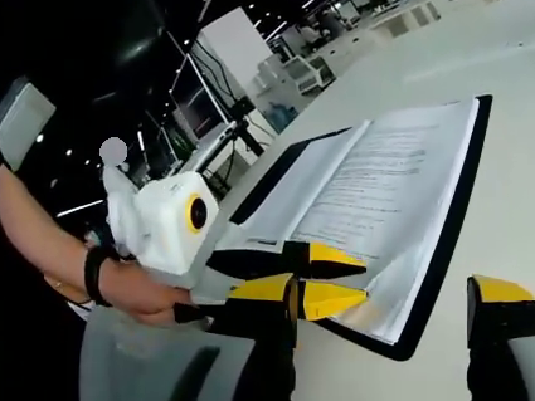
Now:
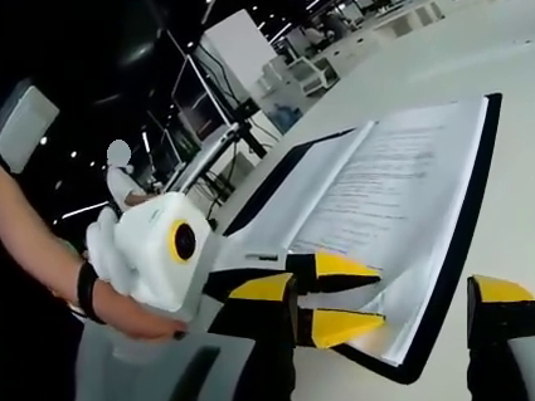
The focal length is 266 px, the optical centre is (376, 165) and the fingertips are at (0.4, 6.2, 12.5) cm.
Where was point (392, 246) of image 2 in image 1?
[386, 236]
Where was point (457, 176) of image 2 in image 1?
[448, 172]
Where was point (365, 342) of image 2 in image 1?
[358, 320]
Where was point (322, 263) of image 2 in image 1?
[316, 250]
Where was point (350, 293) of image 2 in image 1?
[343, 279]
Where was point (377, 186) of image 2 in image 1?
[372, 182]
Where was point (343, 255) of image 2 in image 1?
[339, 245]
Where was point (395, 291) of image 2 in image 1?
[388, 276]
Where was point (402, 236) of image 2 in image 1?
[395, 228]
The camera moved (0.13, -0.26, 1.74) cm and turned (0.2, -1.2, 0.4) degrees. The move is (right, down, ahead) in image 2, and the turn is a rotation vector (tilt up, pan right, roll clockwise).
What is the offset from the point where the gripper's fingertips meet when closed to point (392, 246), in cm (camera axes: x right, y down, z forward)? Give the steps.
Match in image 1: (386, 236)
Lens distortion: small
Without the rotation = (386, 236) rotated by (-0.2, 1.2, -0.4) degrees = (392, 237)
Disparity in y = 237 - 246 = -9 px, too small to triangulate
Depth by eye ≈ 20.4 cm
Right of the camera ≈ 1.2 cm
Down from the camera ≈ 6.4 cm
From the fingertips = (right, down, depth) - fingertips = (1.2, 6.4, 20.4) - (0.4, 6.2, 12.5) = (0.8, 0.2, 7.9) cm
Would closing now pinch that exact spot? no
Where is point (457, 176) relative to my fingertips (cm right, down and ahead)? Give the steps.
Match in image 1: (448, 172)
Lens distortion: small
Without the rotation = (448, 172) rotated by (-0.2, 1.2, -0.4) degrees = (454, 172)
Disparity in y = 172 - 176 = -4 px, too small to triangulate
Depth by eye ≈ 22.8 cm
Right of the camera ≈ 7.1 cm
Down from the camera ≈ 1.0 cm
From the fingertips = (right, down, depth) - fingertips = (7.1, 1.0, 22.8) - (0.4, 6.2, 12.5) = (6.7, -5.2, 10.3) cm
Would closing now pinch that exact spot? no
